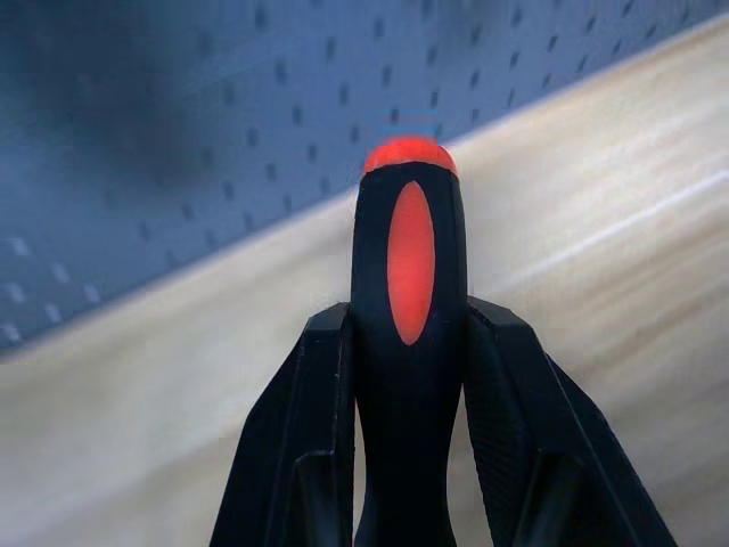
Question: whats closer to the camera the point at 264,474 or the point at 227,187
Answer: point at 264,474

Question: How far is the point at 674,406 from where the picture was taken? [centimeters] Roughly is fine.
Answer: 17

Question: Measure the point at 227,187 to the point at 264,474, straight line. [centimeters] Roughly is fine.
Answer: 18

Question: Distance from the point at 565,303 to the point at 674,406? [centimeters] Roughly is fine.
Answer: 6

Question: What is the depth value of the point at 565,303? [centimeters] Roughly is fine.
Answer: 20

